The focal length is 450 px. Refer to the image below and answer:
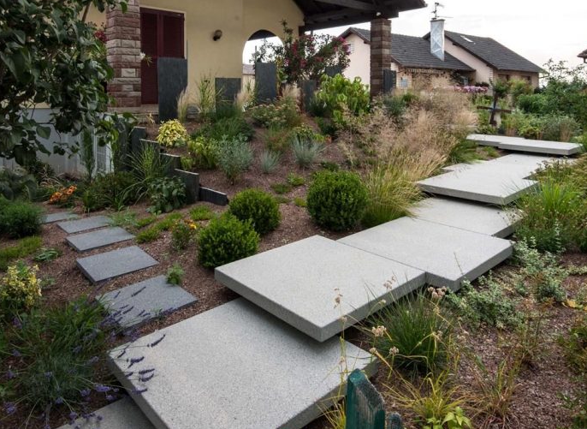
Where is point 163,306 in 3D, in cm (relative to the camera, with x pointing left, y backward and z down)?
(80, -278, 57)

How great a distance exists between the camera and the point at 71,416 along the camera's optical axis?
184 cm

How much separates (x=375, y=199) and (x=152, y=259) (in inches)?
79.4

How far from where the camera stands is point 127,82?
623cm

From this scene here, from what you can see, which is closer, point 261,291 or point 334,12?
point 261,291

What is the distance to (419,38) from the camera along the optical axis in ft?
98.0

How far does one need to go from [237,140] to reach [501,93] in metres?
14.3

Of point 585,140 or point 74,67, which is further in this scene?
point 585,140

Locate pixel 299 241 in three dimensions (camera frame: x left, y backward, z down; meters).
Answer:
(-0.04, -3.55, 0.22)

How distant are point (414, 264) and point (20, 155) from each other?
236 cm

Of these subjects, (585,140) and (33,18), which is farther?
(585,140)

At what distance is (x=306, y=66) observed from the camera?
9.60 meters

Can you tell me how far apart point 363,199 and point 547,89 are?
8949mm

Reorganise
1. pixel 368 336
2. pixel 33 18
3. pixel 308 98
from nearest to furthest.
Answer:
pixel 33 18, pixel 368 336, pixel 308 98

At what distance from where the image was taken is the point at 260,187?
15.9 ft

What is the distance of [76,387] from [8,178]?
1009 millimetres

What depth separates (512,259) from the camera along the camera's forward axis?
3.45 m

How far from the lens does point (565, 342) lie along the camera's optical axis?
7.56ft

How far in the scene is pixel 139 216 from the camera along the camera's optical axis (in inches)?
180

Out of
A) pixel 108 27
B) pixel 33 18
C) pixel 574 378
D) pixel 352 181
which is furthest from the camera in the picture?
pixel 108 27

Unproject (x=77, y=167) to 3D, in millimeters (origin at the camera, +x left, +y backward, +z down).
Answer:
(3623, -7499, -789)

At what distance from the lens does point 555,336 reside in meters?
2.39

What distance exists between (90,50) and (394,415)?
231 centimetres
